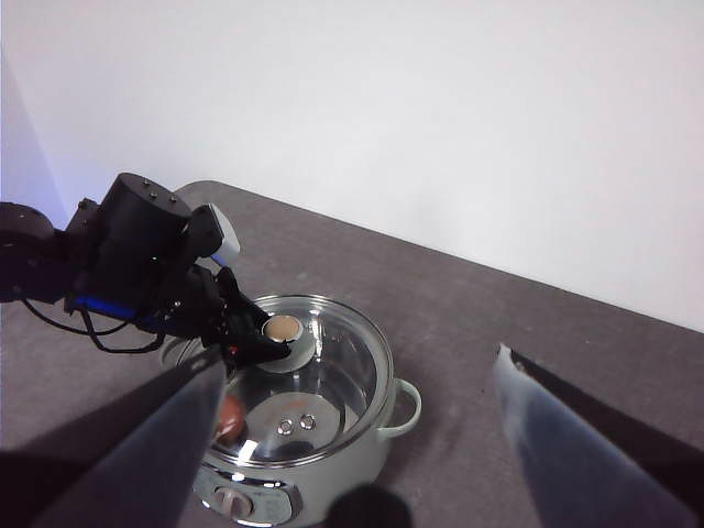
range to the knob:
464 mm.
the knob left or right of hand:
Left.
